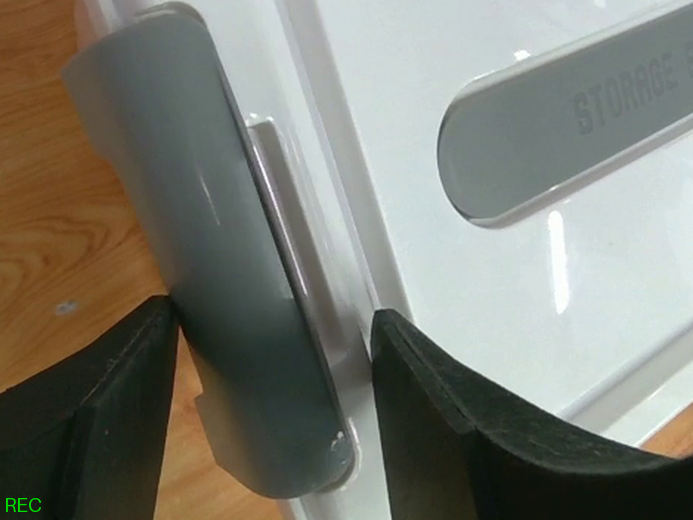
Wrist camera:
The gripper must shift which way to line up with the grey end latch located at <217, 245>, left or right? left
